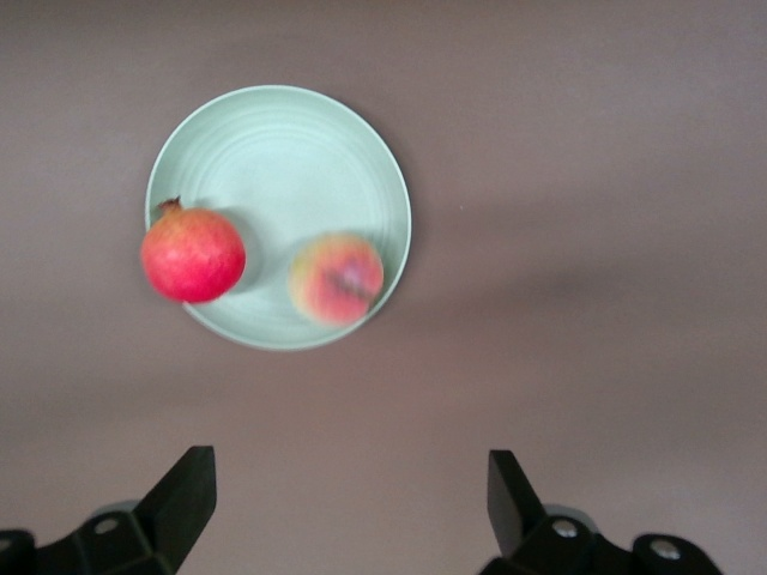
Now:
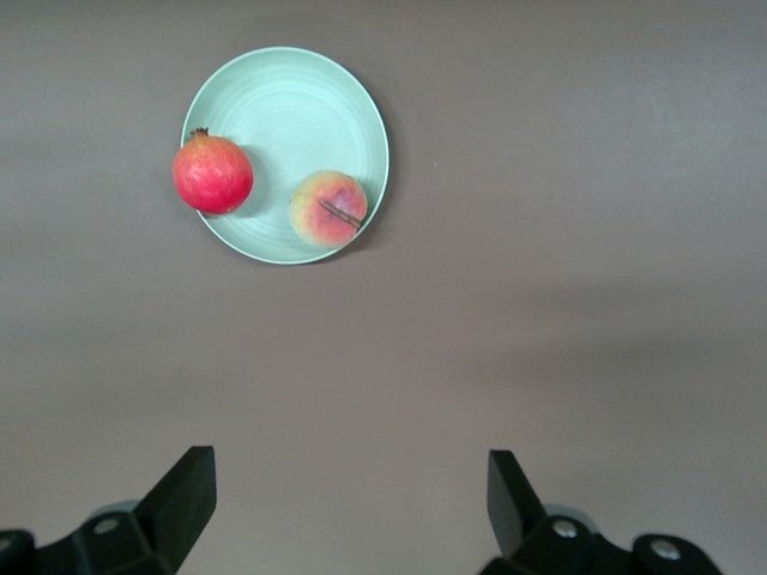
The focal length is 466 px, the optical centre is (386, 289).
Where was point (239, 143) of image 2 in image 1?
[218, 206]
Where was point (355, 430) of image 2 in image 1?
[395, 515]
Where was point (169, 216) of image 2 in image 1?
[142, 301]
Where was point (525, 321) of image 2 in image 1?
[578, 374]
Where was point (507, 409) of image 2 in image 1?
[564, 469]
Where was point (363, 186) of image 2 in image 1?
[378, 246]
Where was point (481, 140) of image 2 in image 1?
[514, 174]
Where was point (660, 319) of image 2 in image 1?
[726, 353]
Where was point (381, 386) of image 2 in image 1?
[421, 464]
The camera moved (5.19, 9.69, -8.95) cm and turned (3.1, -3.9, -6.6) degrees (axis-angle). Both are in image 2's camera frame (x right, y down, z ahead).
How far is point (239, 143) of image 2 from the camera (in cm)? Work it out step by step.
In image 1: (218, 206)
Lens distortion: small
Corrected for the turn = (218, 206) rotated by (-3.1, 3.9, 6.6) degrees = (263, 217)
Parallax in y = 217 - 143 = 74 px
Pixels from centre = 217 - 289 = -72 px
Depth = (focal length * move down - pixels from centre * move ahead) / parallax = (466 * 9.69 - (-72) * (-8.95)) / 74 = (4515.54 - 644.4) / 74 = 3871.14 / 74 = 52.3 cm
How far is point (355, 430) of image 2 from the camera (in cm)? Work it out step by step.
In image 1: (395, 515)
Lens distortion: small
Corrected for the turn = (395, 515) rotated by (-3.1, 3.9, 6.6) degrees = (399, 549)
Parallax in y = 549 - 430 = 119 px
Pixels from centre = 549 - 289 = 260 px
Depth = (focal length * move down - pixels from centre * move ahead) / parallax = (466 * 9.69 - 260 * (-8.95)) / 119 = (4515.54 - (-2327)) / 119 = 6842.54 / 119 = 57.5 cm
